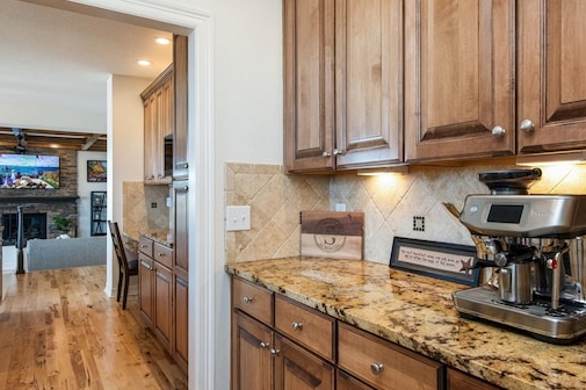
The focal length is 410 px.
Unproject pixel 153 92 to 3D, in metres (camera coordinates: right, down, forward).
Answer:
(-1.50, -1.11, 4.55)

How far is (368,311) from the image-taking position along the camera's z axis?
1.15 metres

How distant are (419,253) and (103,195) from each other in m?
11.0

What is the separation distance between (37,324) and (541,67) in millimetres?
4551

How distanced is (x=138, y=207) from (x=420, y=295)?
4298mm

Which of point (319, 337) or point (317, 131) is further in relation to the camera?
point (317, 131)

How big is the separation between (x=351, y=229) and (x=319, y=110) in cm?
61

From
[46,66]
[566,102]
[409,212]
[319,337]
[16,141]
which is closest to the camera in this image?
[566,102]

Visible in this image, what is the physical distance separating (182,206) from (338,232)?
0.99 metres

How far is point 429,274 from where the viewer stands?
1.61 m

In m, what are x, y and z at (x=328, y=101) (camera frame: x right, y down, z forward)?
(0.16, -0.41, 1.78)

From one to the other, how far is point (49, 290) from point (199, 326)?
14.5 feet

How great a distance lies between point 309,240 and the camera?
6.95ft

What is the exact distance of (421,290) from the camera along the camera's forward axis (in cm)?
139

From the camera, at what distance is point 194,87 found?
192 centimetres

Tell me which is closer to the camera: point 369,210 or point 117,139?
point 369,210

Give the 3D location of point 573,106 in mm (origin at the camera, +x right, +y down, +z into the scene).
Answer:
(668, -211, 931)

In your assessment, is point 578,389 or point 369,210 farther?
point 369,210

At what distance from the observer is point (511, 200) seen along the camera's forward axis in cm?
95

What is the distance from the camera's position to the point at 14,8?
3095 mm

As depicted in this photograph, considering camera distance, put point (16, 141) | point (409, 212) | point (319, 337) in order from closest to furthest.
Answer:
point (319, 337)
point (409, 212)
point (16, 141)

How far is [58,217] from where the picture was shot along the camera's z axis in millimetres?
10769

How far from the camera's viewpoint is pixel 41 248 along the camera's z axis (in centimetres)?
669
